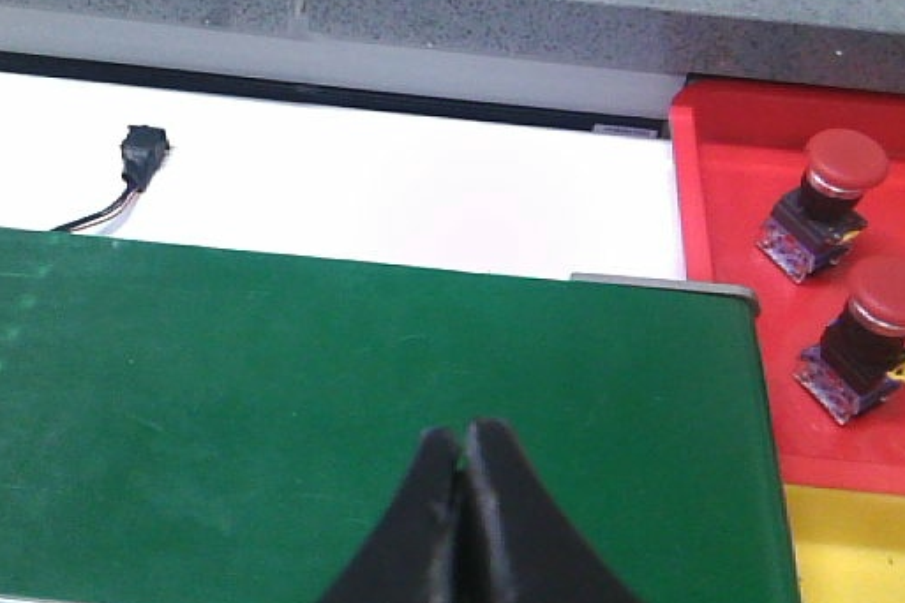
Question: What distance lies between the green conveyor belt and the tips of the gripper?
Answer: Around 0.223 meters

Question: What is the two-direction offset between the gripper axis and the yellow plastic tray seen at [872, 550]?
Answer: Right 0.167 meters, down 0.170 meters

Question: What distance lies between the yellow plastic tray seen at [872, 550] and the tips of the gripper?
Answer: Around 0.311 meters

